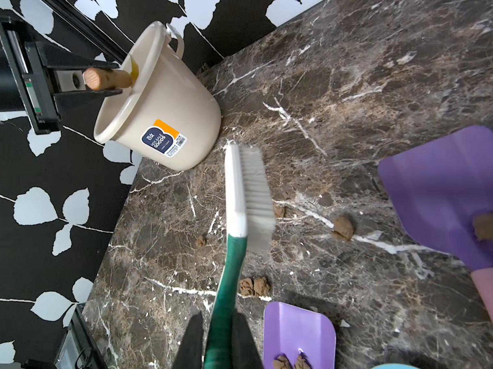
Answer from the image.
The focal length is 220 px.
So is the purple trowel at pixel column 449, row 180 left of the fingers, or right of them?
Right, no doubt.

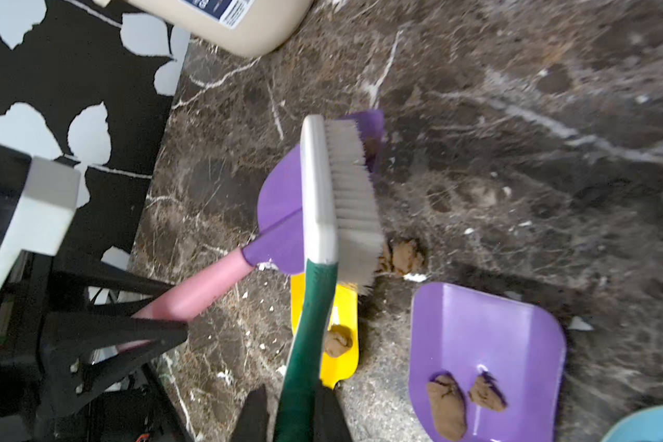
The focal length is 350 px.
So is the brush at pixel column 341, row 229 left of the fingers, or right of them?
Right, no doubt.

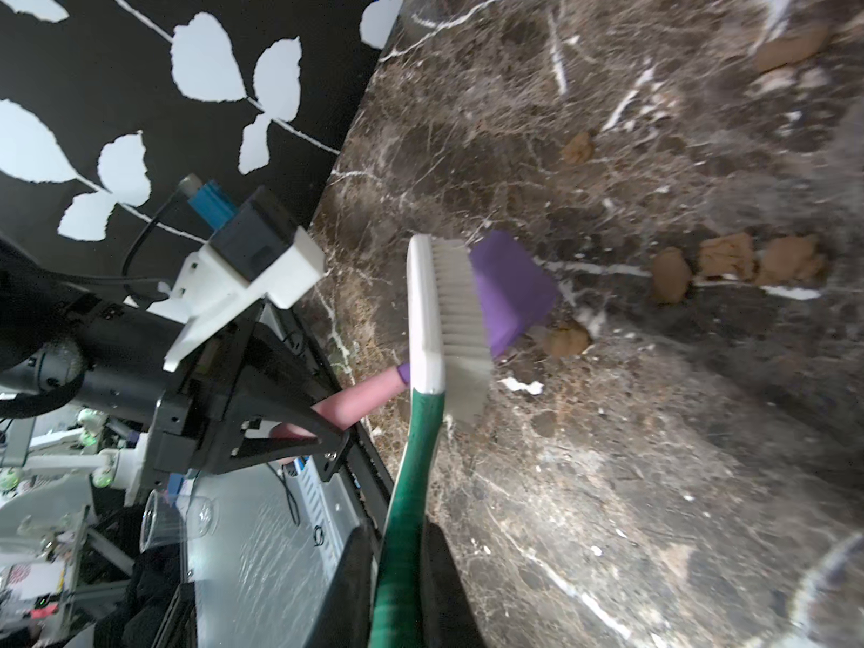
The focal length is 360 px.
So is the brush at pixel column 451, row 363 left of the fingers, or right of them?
Right, no doubt.

